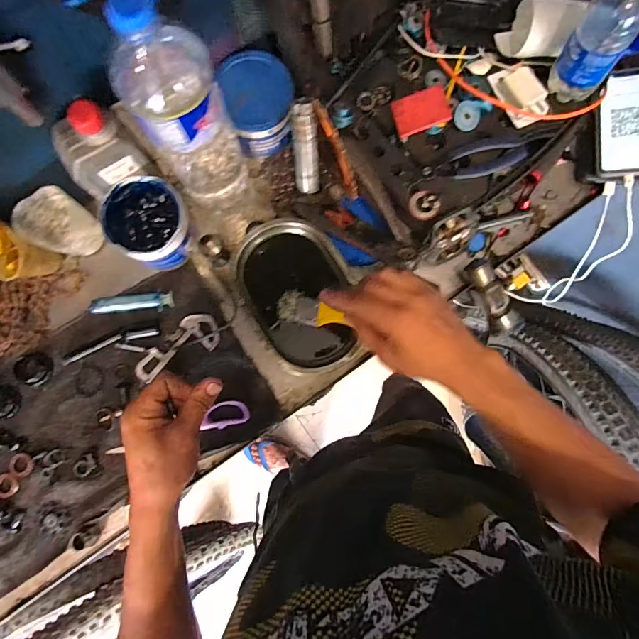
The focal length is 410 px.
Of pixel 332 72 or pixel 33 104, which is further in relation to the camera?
pixel 332 72

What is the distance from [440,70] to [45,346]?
0.676 metres

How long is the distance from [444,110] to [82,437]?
665 mm

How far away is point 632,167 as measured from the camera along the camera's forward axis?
0.564 m

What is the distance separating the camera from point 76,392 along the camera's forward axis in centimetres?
57.3

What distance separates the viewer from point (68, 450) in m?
0.560

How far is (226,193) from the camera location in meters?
0.590

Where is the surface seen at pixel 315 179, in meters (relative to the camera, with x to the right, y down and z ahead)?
(-0.005, -0.190, 0.553)

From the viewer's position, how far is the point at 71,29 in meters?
0.391

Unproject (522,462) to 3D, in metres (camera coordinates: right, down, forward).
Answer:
(0.204, 0.144, 0.409)

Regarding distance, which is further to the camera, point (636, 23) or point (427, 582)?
point (636, 23)

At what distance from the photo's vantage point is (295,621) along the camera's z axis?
243 millimetres

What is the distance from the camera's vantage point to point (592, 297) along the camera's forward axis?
0.993 m

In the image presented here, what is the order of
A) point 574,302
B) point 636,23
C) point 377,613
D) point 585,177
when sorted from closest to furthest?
point 377,613 → point 636,23 → point 585,177 → point 574,302

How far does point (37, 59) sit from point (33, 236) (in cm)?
22.4

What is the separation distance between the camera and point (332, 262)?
1.892 feet

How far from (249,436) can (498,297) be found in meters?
0.387

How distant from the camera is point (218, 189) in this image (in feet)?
1.916

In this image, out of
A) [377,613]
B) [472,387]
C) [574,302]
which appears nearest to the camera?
[377,613]

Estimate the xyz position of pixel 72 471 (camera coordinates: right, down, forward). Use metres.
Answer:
(-0.335, 0.207, 0.553)

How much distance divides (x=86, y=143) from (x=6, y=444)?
42.0 cm

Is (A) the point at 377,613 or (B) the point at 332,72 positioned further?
(B) the point at 332,72

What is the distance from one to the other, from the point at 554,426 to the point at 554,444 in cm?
1.7
